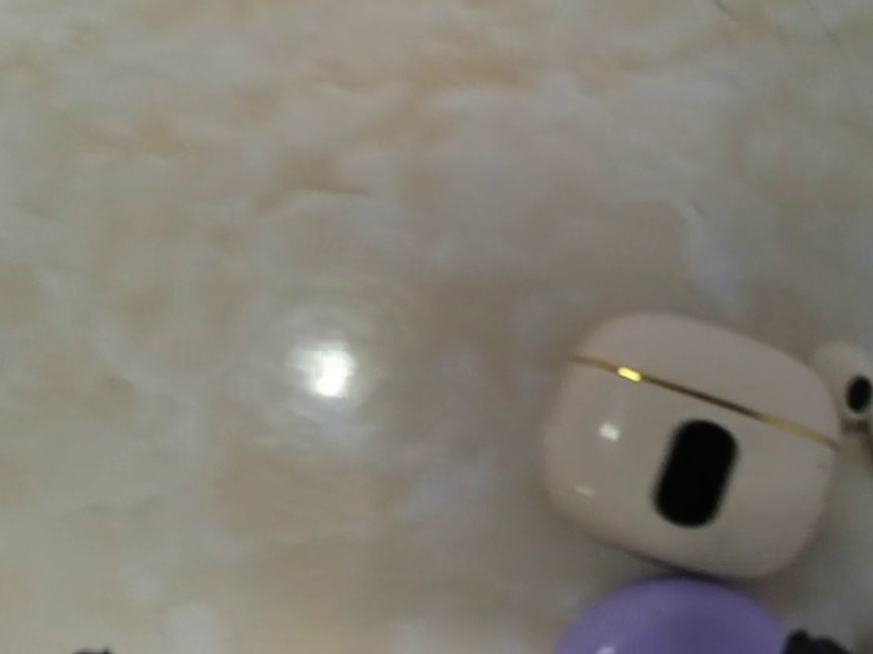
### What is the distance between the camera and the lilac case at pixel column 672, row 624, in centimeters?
13.6 cm

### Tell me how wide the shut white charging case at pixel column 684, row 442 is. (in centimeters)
5.3 cm

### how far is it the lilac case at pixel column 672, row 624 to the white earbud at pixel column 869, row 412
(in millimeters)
56 mm

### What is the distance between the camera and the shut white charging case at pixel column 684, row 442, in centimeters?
13.6 cm

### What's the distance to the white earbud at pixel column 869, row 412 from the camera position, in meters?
0.144 m

